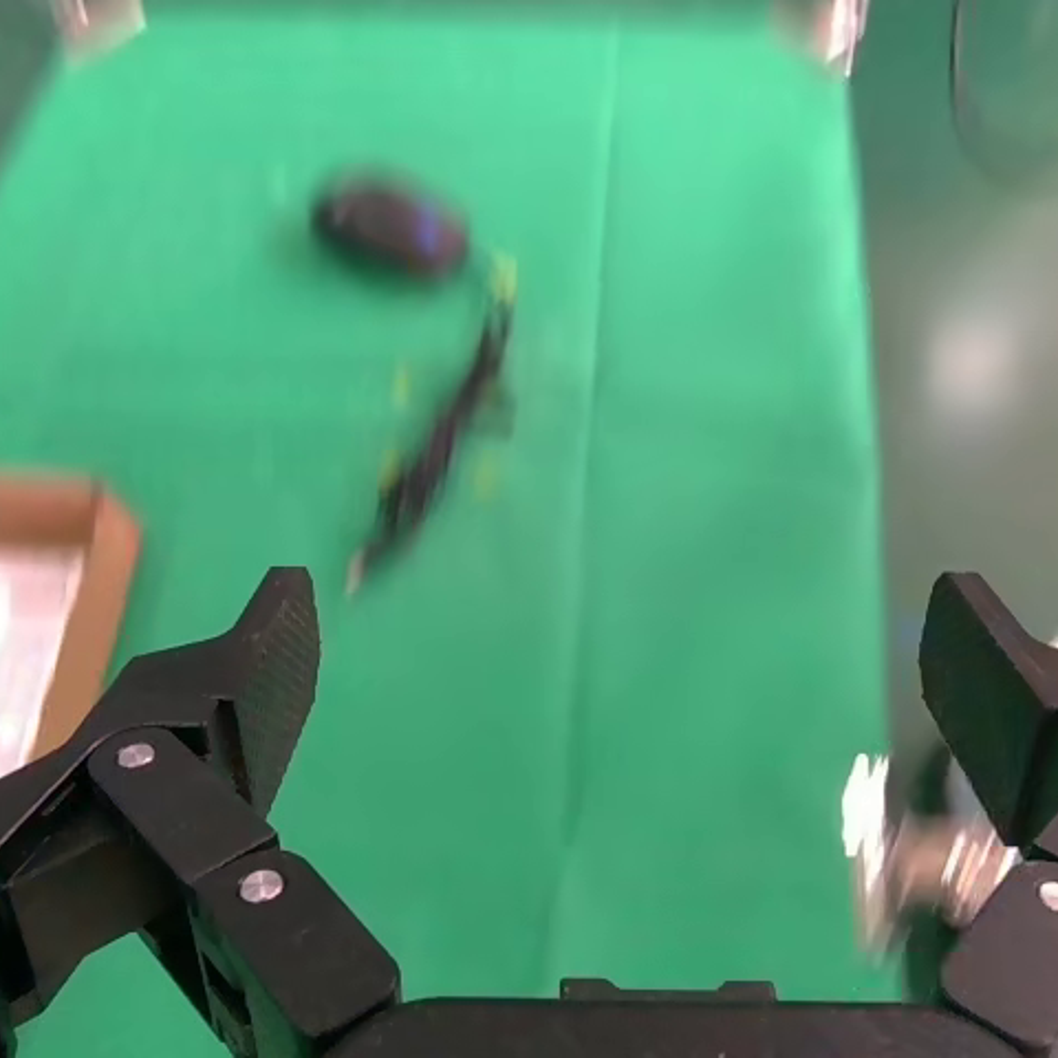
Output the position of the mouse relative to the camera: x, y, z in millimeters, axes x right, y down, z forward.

(-112, -196, 598)

